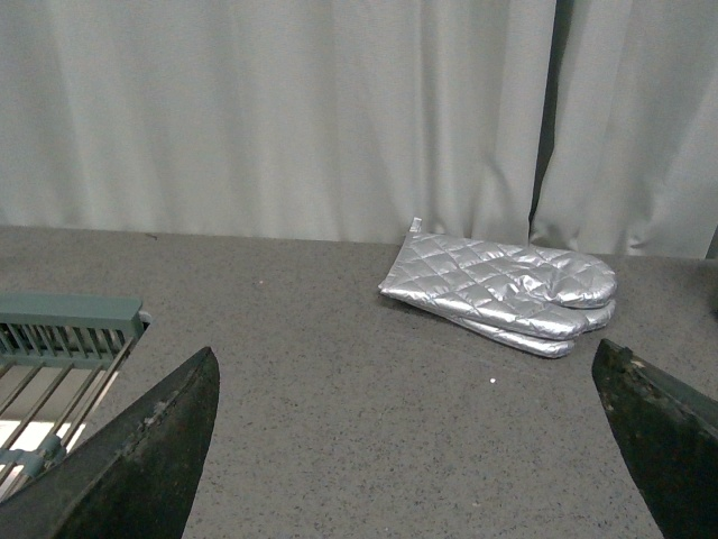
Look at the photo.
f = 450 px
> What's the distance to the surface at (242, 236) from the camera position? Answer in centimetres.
Roughly 66.7 centimetres
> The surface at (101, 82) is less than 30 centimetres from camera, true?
No
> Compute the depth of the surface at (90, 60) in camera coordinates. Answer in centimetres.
Roughly 54.5 centimetres
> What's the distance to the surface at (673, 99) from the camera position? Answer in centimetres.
Roughly 54.5 centimetres
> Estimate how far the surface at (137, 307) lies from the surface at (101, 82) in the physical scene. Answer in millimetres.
Roughly 297 millimetres
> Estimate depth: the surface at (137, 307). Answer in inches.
Roughly 19.3 inches
